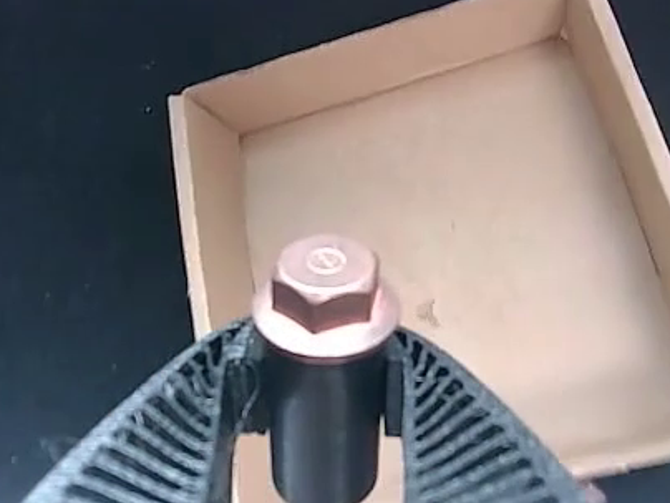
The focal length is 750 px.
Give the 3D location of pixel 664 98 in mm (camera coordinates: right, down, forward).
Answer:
(116, -54, 263)

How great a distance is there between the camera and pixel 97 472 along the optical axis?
0.095 meters

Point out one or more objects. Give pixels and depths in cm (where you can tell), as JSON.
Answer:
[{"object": "copper bolt", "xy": [325, 294]}, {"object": "open cardboard box", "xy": [480, 209], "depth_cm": 27.0}, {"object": "black sleeve", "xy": [325, 437], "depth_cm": 12.6}]

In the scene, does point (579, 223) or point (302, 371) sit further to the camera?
point (579, 223)

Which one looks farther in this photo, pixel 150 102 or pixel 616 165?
pixel 150 102

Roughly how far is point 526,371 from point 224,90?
147mm

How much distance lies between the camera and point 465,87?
283 mm

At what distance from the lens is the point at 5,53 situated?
0.353 meters

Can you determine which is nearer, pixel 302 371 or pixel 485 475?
pixel 485 475

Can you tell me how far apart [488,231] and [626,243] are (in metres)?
0.045

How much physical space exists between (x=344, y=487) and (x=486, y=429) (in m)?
0.042

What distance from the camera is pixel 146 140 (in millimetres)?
321

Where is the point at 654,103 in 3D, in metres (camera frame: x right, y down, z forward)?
(0.112, -0.052, 0.264)

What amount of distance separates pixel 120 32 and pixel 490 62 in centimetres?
16.8

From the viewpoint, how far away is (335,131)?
29.4cm

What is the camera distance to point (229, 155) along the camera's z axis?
29.3 cm

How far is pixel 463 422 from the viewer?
103 mm

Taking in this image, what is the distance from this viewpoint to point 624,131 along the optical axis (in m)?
0.246
